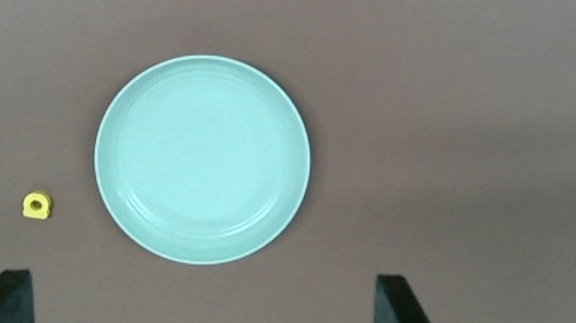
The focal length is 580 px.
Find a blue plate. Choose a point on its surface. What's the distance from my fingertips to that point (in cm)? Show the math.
Where the fingertips would meet: at (208, 287), depth ≈ 16.4 cm
Blue plate: at (202, 156), depth ≈ 55.7 cm
Forward = object depth − fingertip depth = 55.7 − 16.4 = 39.3 cm
Right of the fingertips ≈ -3.2 cm
Down from the fingertips ≈ 1.8 cm
Distance = √(forward² + right² + down²) = √(39.3² + (-3.2)² + 1.8²) = 39.5 cm
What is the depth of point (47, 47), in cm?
55.0
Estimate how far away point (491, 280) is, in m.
0.572
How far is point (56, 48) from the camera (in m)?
0.550
